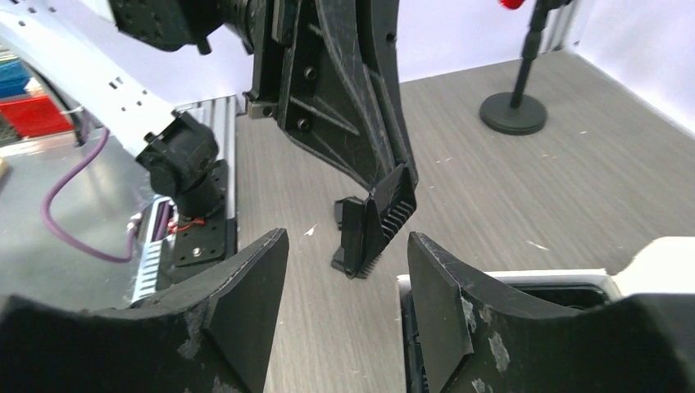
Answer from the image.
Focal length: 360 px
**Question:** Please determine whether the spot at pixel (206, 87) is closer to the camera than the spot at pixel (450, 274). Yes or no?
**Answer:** no

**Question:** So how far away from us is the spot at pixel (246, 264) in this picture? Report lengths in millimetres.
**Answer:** 103 millimeters

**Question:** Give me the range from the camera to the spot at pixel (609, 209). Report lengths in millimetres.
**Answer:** 467 millimeters

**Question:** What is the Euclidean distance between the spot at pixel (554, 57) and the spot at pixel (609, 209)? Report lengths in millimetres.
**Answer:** 416 millimeters

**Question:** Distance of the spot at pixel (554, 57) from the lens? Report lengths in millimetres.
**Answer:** 733 millimeters

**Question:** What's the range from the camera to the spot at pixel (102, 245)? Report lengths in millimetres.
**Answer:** 504 millimeters

